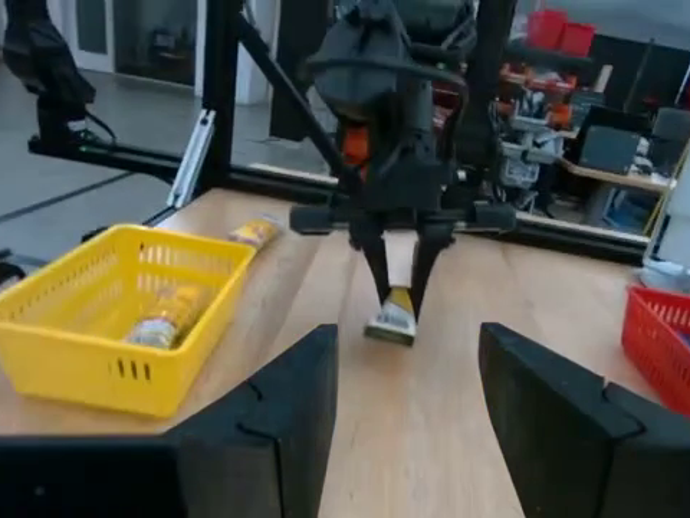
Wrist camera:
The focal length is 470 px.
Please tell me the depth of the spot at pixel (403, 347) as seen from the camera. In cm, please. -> ~38.3 cm.
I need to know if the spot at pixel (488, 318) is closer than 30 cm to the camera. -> No.
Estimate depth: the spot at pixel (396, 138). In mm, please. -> ~325 mm.
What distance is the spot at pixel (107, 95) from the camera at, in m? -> ~4.117 m.
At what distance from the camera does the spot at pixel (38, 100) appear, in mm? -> ~664 mm.
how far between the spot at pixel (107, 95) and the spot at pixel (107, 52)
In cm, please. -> ~40.0 cm.
